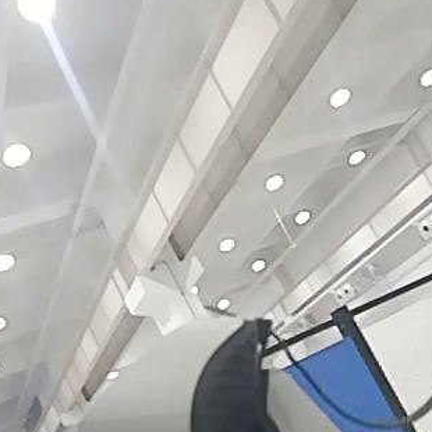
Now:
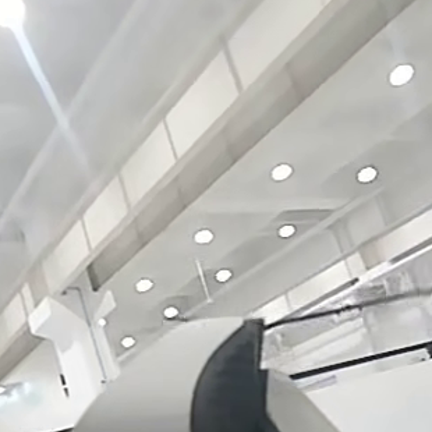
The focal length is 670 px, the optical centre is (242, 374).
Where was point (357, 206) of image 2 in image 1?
[425, 114]
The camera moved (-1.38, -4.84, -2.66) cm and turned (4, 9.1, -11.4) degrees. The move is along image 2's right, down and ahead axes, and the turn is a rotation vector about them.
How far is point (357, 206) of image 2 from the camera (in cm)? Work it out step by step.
In image 1: (425, 114)
Lens distortion: small
With the camera's turn undone = (425, 114) rotated by (-4, -9.1, 11.4) degrees = (352, 203)
Parallax in x = 352 − 357 = -5 px, too small to triangulate
Estimated depth ≈ 692.2 cm
